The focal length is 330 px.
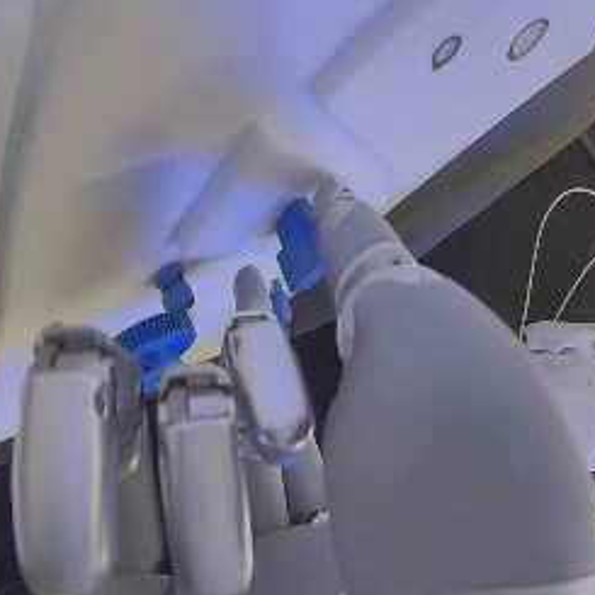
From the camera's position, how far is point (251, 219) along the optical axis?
129 millimetres

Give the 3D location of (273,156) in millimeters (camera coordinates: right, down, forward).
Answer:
(-9, -37, 106)

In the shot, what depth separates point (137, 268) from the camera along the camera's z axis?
121mm

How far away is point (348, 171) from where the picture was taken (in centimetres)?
14.4

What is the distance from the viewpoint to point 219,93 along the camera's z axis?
7.7 cm

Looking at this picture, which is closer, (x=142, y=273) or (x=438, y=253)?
(x=142, y=273)

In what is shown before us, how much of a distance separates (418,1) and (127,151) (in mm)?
83

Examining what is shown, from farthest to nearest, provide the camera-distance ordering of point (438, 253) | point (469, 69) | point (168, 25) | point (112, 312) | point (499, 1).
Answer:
1. point (438, 253)
2. point (112, 312)
3. point (469, 69)
4. point (499, 1)
5. point (168, 25)

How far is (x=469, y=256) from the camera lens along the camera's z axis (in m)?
0.596

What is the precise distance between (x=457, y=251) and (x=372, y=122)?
0.575 metres

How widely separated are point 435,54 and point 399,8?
2.4 centimetres

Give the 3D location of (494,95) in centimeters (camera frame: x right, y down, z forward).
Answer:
(10.0, -8.8, 14.1)

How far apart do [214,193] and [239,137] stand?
0.019 metres

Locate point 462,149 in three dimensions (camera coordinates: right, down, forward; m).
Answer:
(0.110, -0.083, 0.197)

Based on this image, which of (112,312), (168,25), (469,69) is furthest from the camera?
(112,312)

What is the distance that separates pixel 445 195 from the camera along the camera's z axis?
0.301 metres

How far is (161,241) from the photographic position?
0.118 m

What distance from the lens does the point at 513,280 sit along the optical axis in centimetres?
56.8

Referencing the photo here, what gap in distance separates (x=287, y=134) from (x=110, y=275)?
2.96 inches

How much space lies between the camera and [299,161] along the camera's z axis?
0.118m

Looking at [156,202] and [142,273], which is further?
[142,273]

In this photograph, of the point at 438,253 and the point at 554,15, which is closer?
the point at 554,15
